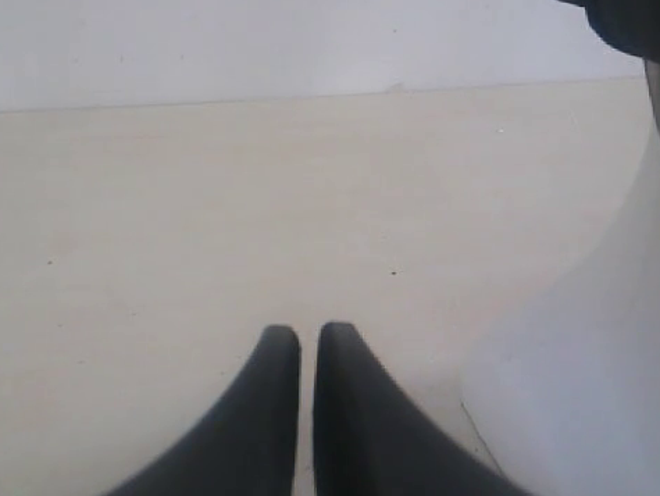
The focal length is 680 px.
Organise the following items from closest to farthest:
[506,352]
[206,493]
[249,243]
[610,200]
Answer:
[206,493], [506,352], [249,243], [610,200]

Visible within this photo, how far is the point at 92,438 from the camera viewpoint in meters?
0.35

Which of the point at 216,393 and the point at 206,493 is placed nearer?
the point at 206,493

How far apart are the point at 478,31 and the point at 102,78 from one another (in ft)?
1.14

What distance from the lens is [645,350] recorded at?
29.1 cm

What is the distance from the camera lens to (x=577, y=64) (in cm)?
71.4

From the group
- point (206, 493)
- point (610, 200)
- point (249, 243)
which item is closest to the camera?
point (206, 493)

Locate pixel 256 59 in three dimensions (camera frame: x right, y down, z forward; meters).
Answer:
(-0.065, -0.166, 0.597)

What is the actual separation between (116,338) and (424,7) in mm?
405

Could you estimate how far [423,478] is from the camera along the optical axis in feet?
0.23

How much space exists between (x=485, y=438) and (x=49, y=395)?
0.761 ft

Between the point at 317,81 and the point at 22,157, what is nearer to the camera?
the point at 22,157

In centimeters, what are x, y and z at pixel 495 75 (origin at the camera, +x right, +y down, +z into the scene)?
(16.6, -17.4, 69.1)

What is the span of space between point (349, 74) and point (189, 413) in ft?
1.25

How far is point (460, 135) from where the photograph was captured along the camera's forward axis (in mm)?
618

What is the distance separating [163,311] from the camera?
0.42 m

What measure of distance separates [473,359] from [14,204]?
32.8 centimetres

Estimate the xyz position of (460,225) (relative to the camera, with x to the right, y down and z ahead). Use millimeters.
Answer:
(98, -17, 516)

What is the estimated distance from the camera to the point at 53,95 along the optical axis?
1.847ft

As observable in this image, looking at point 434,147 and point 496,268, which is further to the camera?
point 434,147

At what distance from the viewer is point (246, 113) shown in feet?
2.00

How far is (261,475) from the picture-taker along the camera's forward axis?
7.0 centimetres

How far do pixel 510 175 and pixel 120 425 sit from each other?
14.69 inches
